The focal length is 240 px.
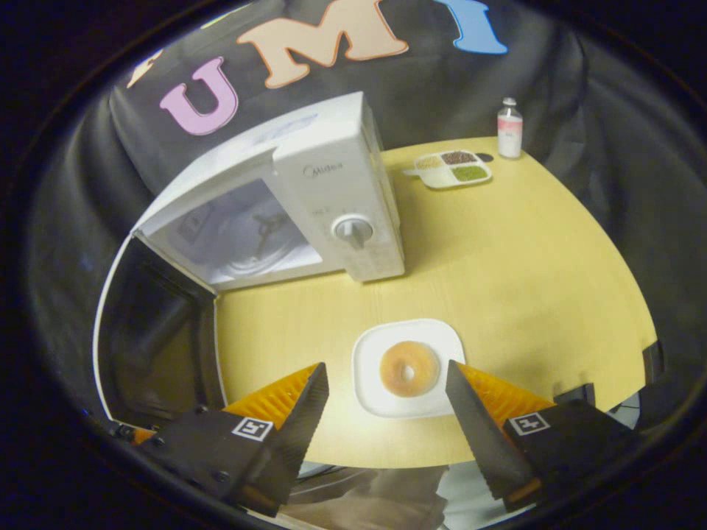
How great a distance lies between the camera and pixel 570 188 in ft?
1.721

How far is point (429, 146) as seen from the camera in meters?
0.545

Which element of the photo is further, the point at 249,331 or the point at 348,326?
the point at 249,331

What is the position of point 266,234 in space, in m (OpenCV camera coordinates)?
(-0.168, -0.066, 0.426)

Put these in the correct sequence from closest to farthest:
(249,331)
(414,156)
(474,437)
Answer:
(474,437), (249,331), (414,156)

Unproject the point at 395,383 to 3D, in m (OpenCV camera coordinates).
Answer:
(0.045, 0.156, 0.238)

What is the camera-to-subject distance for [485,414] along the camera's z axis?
0.231 feet

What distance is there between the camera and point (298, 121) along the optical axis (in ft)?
0.749

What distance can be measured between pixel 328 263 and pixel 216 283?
260 millimetres

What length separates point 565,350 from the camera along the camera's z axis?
18.8 centimetres

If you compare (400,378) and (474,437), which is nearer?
(474,437)

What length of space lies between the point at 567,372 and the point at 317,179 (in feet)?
1.252

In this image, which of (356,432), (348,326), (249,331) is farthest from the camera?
(249,331)

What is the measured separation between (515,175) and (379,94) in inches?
15.42

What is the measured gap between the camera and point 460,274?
31.3 cm

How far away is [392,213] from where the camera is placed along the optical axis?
28.5cm

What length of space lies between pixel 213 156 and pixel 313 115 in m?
0.197

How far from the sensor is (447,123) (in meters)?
0.492

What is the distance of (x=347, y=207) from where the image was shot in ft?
0.747

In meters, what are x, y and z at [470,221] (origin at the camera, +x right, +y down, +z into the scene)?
(0.197, -0.087, 0.359)

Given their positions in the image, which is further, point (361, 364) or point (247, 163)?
point (361, 364)

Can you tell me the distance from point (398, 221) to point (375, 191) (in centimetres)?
13.7

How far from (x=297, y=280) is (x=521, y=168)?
55.3 cm
